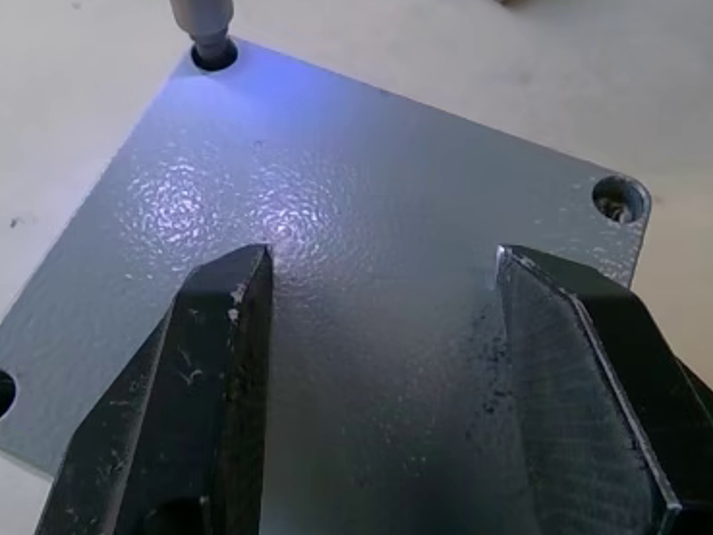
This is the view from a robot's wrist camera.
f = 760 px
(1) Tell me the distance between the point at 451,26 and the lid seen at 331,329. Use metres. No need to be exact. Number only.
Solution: 0.12
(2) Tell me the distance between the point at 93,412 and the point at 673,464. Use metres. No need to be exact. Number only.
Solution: 0.05
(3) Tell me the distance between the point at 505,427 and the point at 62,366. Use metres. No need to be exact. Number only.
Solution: 0.06
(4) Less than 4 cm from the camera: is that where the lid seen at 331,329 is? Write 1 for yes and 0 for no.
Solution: 0
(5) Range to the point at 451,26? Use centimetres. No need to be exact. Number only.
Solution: 20
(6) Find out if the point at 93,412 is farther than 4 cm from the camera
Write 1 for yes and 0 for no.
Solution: 1
